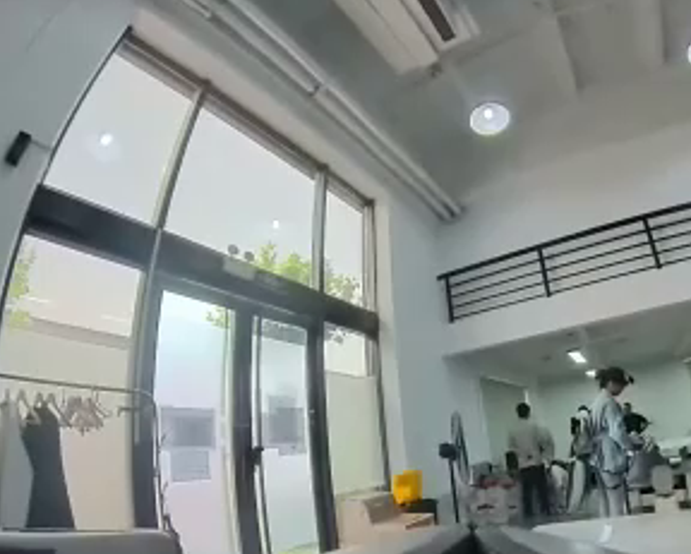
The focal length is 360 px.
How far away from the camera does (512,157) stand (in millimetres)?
5239

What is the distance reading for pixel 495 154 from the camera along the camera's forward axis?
17.948ft

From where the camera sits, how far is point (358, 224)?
503.9 cm

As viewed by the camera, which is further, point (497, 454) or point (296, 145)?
point (497, 454)

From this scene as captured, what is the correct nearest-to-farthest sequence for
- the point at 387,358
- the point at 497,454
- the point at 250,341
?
the point at 250,341, the point at 387,358, the point at 497,454

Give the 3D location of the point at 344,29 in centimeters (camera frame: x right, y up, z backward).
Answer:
(-19.4, 300.5, -431.1)

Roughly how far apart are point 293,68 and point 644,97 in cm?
466.2

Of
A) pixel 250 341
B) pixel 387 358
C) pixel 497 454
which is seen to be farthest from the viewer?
pixel 497 454

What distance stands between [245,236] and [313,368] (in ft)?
4.427

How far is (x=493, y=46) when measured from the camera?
169.33 inches

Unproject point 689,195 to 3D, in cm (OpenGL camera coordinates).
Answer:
(409.6, 128.5, -320.9)

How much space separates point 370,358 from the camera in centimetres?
420.9

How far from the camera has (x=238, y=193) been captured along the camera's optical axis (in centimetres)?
362.4

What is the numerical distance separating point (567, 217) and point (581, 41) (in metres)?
2.520

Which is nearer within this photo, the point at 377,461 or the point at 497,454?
the point at 377,461

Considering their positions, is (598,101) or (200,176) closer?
(200,176)

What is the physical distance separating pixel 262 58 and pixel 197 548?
13.908 ft

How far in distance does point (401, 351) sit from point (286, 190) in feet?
7.135

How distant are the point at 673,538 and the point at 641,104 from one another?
5775 mm

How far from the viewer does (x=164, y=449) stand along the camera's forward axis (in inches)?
92.00

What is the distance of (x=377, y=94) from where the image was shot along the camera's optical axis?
5.077 metres

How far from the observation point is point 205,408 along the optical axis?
2665 mm

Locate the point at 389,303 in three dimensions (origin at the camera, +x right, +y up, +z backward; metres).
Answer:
(0.513, -0.305, -4.343)
